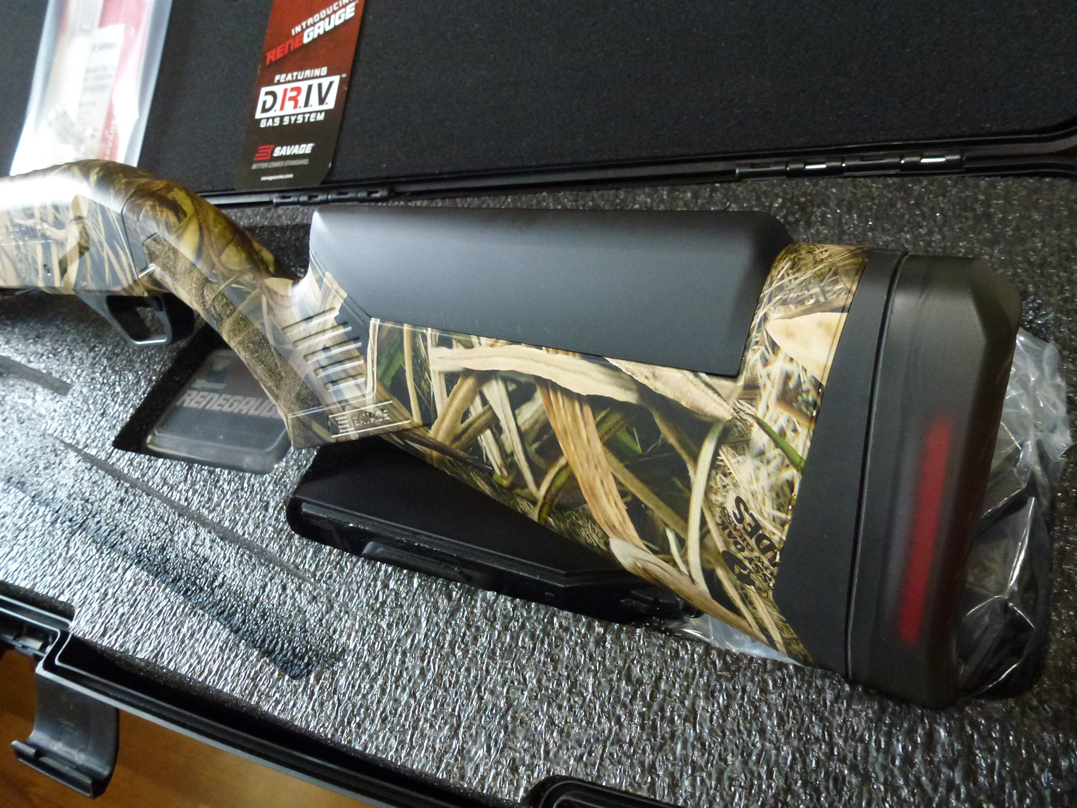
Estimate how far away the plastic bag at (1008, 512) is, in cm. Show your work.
Endpoints: (710, 643), (1052, 344)
True size ≈ 15.3 cm
Size in pixels = sqrt((1052 - 710)^2 + (643 - 344)^2) = 454 px
Focal length ≈ 750 px
Depth = focal length * true size / size in pixels = 750 * 15.3 / 454 = 25.3 cm
